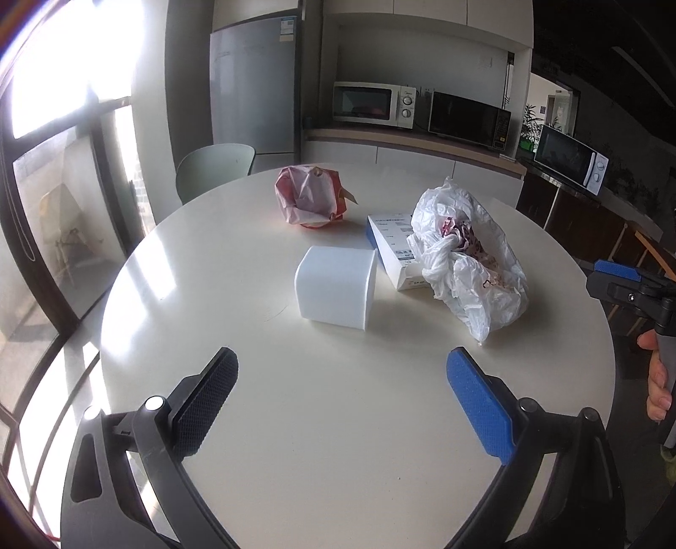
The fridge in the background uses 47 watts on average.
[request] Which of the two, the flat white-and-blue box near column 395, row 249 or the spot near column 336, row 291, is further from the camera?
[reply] The flat white-and-blue box.
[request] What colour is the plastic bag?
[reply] The plastic bag is white.
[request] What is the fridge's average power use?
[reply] 47 watts
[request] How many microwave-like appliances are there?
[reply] There are three microwave-like appliances.
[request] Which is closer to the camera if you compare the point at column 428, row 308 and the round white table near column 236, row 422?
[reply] The round white table near column 236, row 422.
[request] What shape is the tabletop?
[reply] The tabletop is round.
